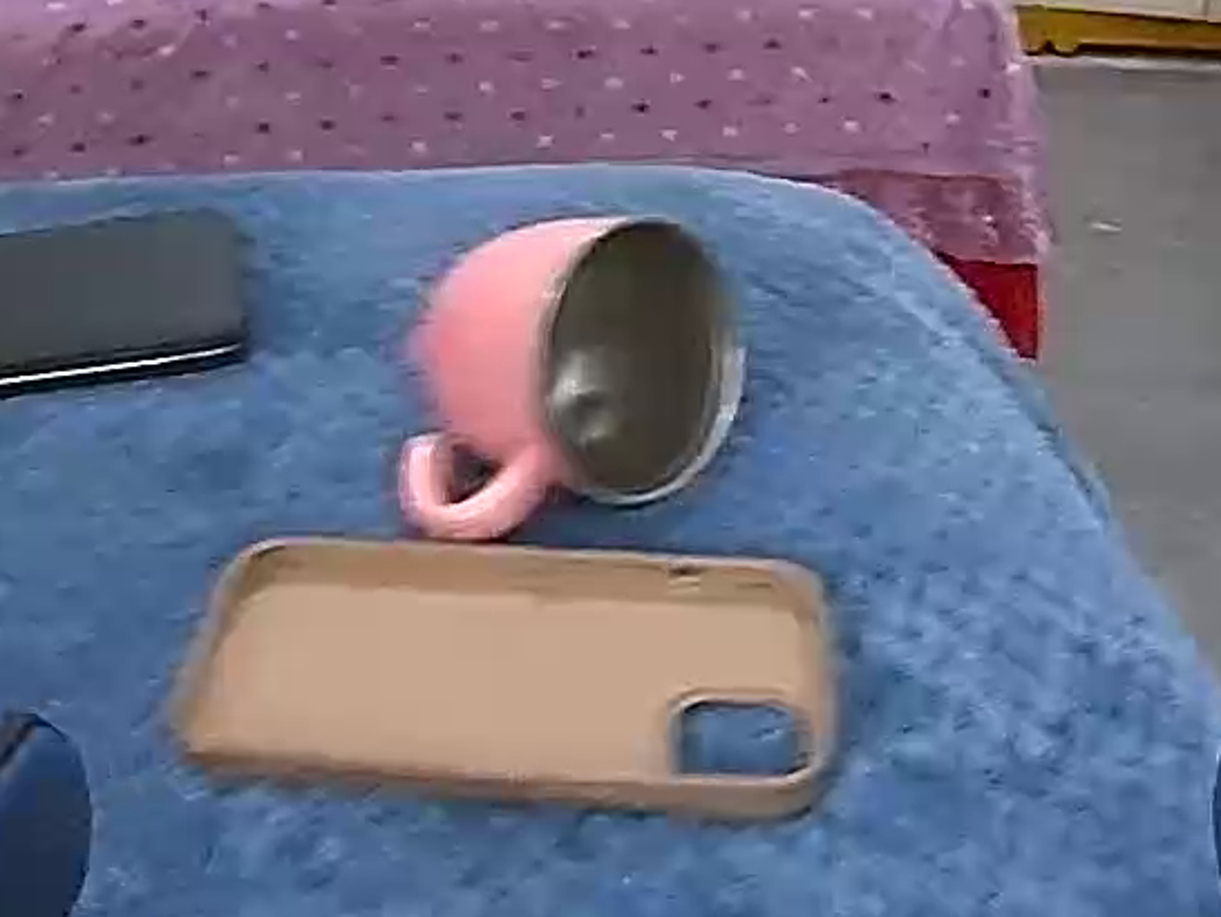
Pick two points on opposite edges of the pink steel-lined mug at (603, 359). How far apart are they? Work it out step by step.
True size ≈ 9.0 cm
Endpoints: (429, 401), (733, 328)
Size in pixels = sqrt((733 - 429)^2 + (401 - 328)^2) = 313 px
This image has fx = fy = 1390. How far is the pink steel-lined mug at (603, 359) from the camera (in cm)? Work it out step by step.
Distance from the camera = focal length * true size / size in pixels = 1390 * 9.0 / 313 = 40.0 cm
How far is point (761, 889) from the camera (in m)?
0.265
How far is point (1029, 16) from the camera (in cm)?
264.4
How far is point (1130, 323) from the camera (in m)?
1.640
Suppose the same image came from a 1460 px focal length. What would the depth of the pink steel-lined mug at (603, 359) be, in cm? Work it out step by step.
Distance from the camera = focal length * true size / size in pixels = 1460 * 9.0 / 313 = 42.0 cm
